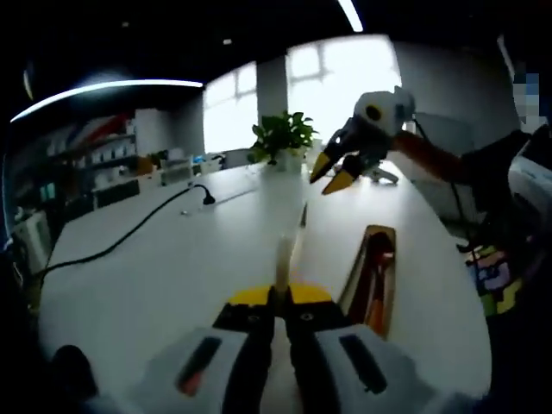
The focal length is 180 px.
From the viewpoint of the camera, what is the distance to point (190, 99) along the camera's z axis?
3.74m

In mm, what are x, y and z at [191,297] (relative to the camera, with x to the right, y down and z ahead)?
(-99, 102, 162)

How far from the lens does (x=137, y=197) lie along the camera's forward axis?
676 mm

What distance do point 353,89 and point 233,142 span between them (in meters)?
2.45

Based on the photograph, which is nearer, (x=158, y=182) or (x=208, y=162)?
(x=158, y=182)

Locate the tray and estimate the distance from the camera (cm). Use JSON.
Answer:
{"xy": [355, 280], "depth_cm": 18.0}

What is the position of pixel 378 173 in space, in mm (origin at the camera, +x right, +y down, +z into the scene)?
(421, -136, 700)

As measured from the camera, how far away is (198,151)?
3992 millimetres

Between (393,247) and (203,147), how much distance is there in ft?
14.59

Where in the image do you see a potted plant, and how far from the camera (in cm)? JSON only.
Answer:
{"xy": [280, 138], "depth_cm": 99.4}

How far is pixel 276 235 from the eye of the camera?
30.1cm

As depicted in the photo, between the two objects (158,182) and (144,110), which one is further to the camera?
(144,110)

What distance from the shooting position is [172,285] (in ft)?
0.58

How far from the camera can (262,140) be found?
1.06 meters

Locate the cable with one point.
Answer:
(128, 235)

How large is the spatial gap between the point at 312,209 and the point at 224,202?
0.25m

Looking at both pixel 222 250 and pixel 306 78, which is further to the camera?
pixel 306 78

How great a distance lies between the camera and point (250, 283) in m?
0.19

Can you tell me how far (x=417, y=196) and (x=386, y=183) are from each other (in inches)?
8.13

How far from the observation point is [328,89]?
7.187ft
